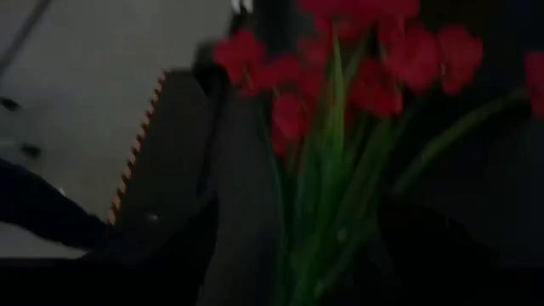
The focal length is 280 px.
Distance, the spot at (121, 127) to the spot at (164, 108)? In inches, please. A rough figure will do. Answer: 48 inches
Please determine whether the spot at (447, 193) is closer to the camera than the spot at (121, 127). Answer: yep
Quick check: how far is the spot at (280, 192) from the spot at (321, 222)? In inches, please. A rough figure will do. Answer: 1 inch
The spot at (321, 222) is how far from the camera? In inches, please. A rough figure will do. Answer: 5 inches
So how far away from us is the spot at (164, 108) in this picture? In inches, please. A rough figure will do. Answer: 8 inches
